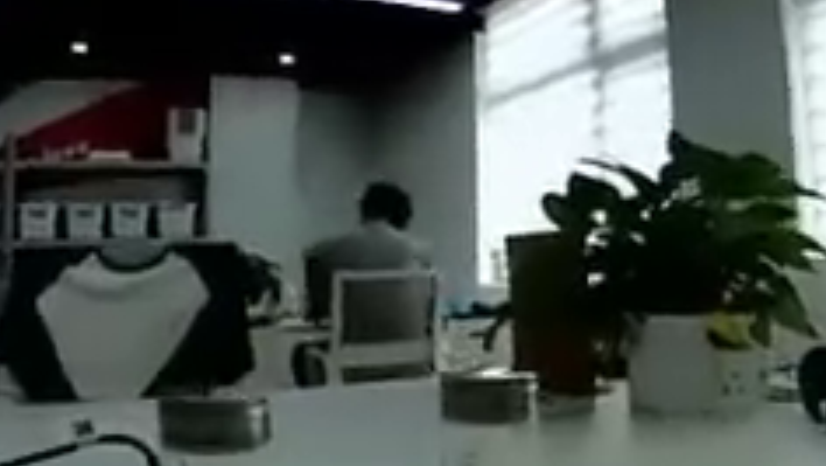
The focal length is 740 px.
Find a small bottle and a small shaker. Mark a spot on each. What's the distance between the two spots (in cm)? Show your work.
Small bottle: at (211, 436), depth ≈ 31.6 cm
Small shaker: at (491, 457), depth ≈ 38.1 cm
Difference in the image plane ≈ 13.0 cm
Depth difference = 38.1 - 31.6 = 6.5 cm
Straight-line distance = sqrt(difference in the image plane^2 + depth difference^2) = sqrt(13.0^2 + 6.5^2) = 14.5 cm
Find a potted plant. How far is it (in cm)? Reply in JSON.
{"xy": [694, 247], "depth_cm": 87.7}
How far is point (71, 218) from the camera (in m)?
4.455
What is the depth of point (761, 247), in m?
0.856
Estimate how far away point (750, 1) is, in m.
2.543
